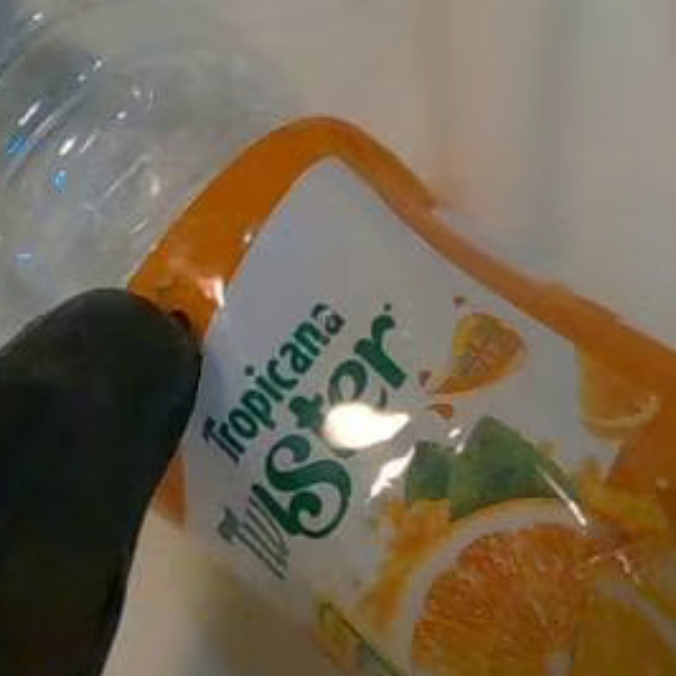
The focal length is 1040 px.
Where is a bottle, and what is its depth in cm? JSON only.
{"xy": [550, 534], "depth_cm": 9.2}
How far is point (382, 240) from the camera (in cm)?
10.7
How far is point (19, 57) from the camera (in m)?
0.13
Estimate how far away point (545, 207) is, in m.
0.15
